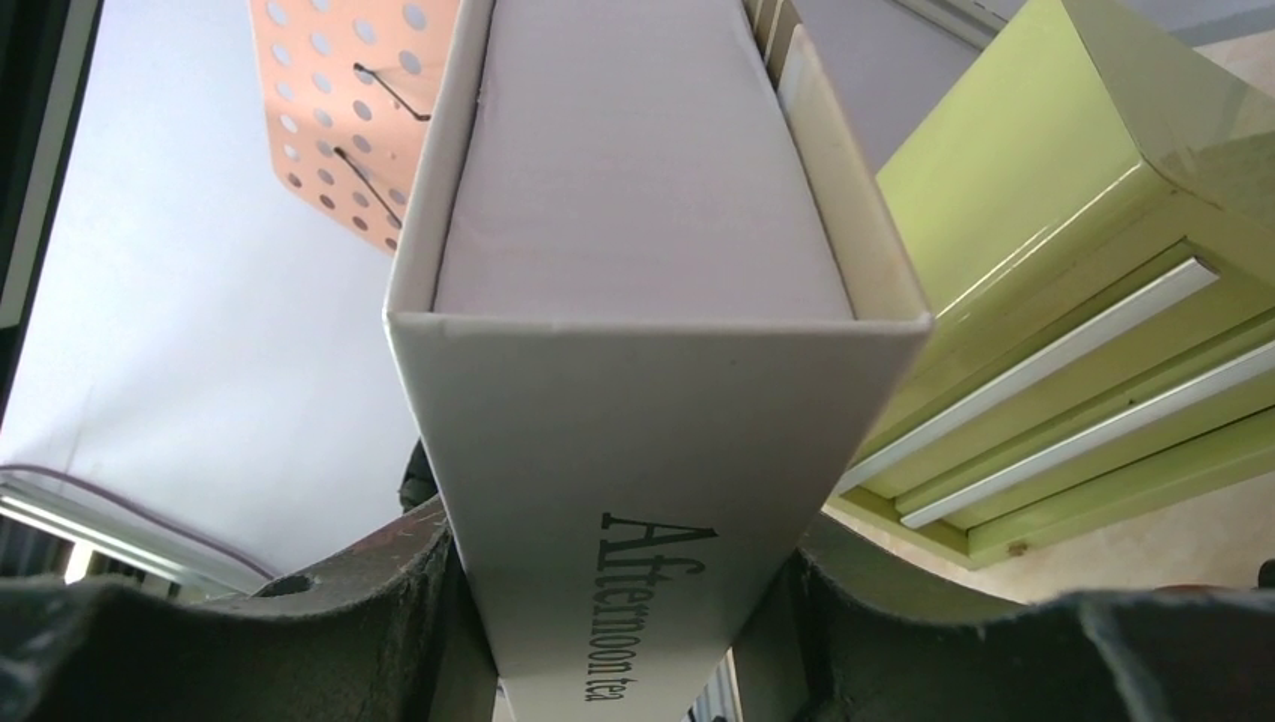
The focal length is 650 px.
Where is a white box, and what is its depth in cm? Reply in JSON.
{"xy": [644, 439], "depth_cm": 6.5}
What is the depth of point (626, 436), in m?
0.065
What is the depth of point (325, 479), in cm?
84.8
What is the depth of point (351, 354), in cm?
79.5
